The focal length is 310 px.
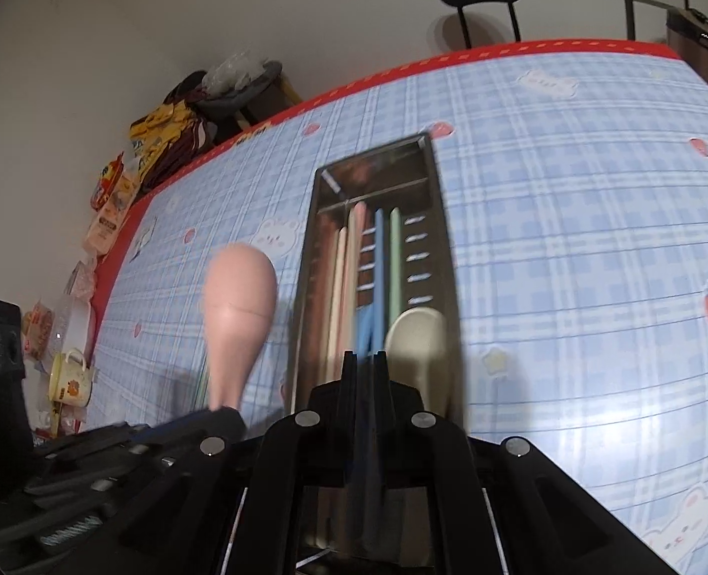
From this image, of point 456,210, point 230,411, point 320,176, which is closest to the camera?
point 230,411

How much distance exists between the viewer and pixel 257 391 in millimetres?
224

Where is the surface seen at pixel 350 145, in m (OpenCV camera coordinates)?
(-0.004, -0.152, 0.304)

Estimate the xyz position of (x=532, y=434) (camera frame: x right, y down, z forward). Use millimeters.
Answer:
(93, 78, 128)

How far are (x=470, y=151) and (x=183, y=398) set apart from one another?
0.36 meters

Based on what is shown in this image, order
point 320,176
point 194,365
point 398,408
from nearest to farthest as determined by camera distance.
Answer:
point 398,408 → point 320,176 → point 194,365

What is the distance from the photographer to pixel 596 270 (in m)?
0.14

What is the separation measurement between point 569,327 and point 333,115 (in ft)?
1.18

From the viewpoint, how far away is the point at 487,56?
0.909 feet

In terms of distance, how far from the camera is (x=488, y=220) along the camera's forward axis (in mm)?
193

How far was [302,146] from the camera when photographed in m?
0.35

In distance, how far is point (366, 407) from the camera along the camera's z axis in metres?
0.12

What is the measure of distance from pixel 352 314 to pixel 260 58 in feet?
3.44

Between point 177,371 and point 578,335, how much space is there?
355 mm

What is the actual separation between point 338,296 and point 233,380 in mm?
97

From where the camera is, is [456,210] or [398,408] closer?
[398,408]

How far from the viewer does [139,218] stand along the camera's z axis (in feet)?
2.02

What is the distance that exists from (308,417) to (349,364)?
1.40 inches

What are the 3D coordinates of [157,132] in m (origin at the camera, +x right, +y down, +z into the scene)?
(-0.683, -0.526, 0.798)

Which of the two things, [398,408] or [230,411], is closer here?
[398,408]

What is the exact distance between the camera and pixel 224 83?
0.81 metres

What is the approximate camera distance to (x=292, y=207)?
0.30m

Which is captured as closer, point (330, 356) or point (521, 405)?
point (521, 405)
